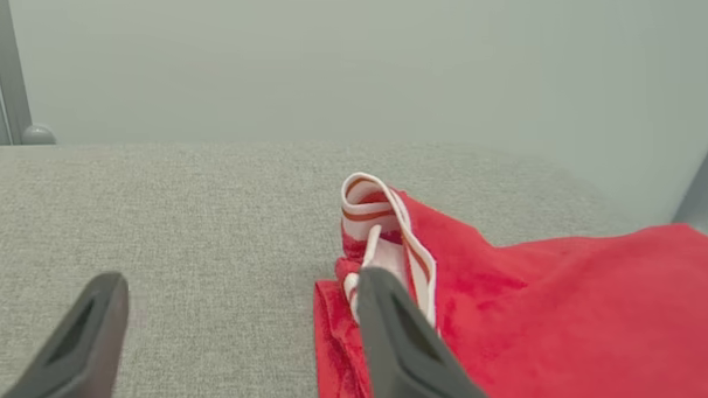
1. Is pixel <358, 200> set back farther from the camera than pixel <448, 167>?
no
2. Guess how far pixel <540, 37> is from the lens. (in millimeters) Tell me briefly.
That's 770 millimetres.
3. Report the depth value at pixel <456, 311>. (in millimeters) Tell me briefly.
Roughly 234 millimetres from the viewpoint.
